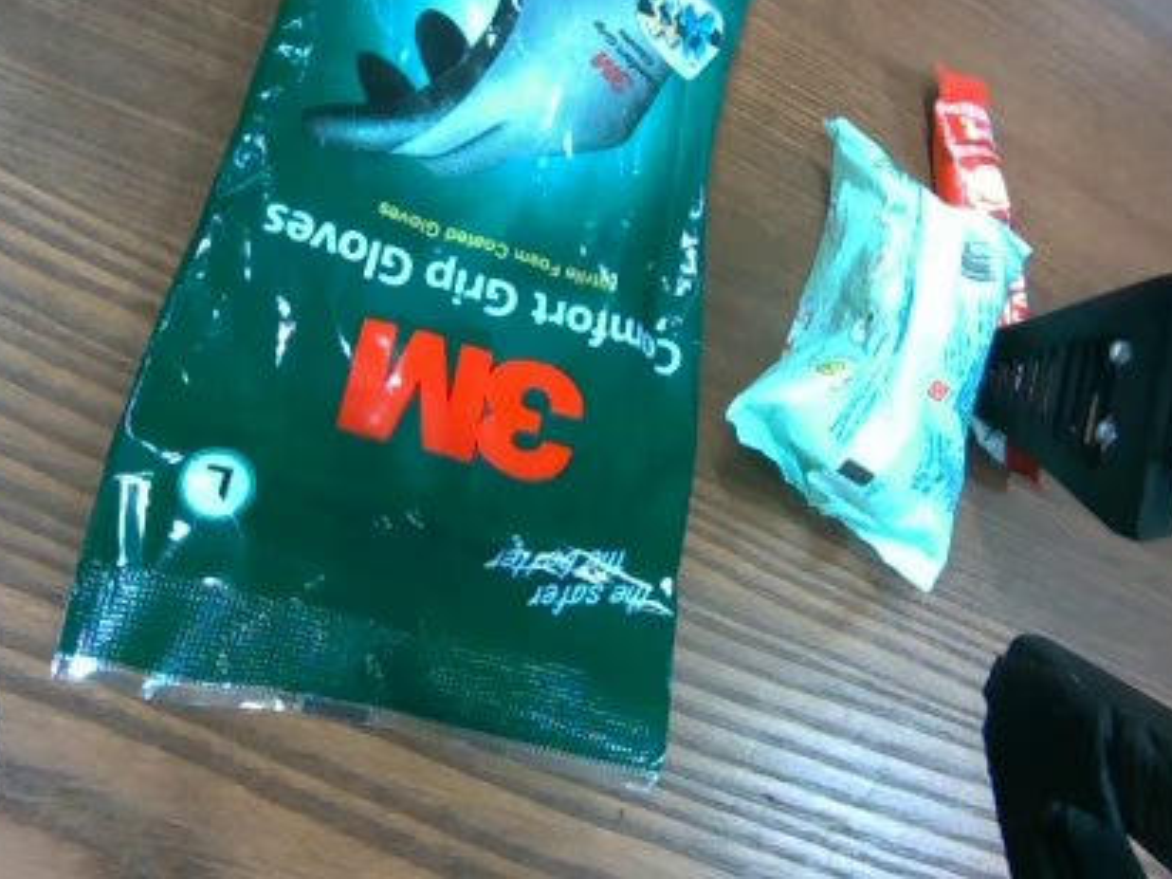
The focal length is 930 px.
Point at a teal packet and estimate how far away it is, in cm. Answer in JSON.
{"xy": [382, 553], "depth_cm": 21.2}
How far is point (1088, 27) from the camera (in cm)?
38.9
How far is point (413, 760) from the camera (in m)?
0.216
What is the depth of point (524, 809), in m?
0.223
